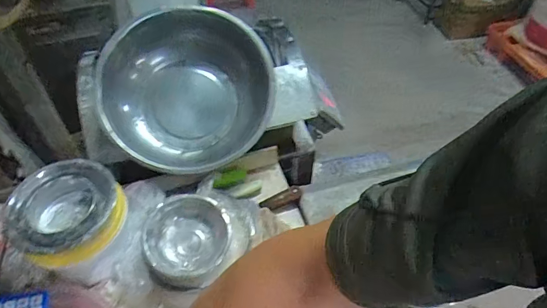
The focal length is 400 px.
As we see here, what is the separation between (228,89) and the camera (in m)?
0.96

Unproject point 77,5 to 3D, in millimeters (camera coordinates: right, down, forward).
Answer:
(-587, -444, 1164)

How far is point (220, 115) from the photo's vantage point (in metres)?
0.96

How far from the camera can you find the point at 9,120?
1.22 meters

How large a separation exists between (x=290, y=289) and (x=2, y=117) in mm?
1232

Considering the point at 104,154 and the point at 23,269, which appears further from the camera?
the point at 104,154

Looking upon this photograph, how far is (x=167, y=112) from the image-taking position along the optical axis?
93.2 cm

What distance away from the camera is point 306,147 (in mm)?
1133

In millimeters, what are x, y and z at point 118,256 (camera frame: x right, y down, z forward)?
(-279, 184, 689)

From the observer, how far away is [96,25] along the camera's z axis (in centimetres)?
119.8

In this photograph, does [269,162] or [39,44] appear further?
[39,44]

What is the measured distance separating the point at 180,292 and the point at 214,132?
0.40 metres

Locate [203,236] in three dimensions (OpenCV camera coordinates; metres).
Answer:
(-0.137, 0.161, 0.766)

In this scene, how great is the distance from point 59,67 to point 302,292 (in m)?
1.21

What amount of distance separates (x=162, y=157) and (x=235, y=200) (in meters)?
0.20

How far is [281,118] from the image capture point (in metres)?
1.00

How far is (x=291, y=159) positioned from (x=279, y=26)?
1.271 feet

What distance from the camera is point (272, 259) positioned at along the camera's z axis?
389mm

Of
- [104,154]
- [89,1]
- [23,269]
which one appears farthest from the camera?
[89,1]

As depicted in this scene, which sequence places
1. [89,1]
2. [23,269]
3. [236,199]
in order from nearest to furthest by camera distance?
[23,269]
[236,199]
[89,1]

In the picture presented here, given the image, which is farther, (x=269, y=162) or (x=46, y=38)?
(x=46, y=38)

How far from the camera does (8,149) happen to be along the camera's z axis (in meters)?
1.28

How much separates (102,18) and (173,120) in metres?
0.50
